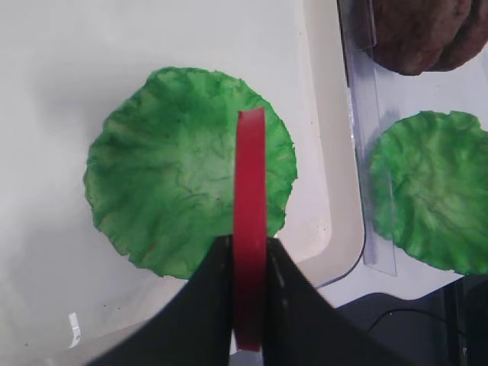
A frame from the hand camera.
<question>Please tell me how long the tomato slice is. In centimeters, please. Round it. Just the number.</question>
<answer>7</answer>
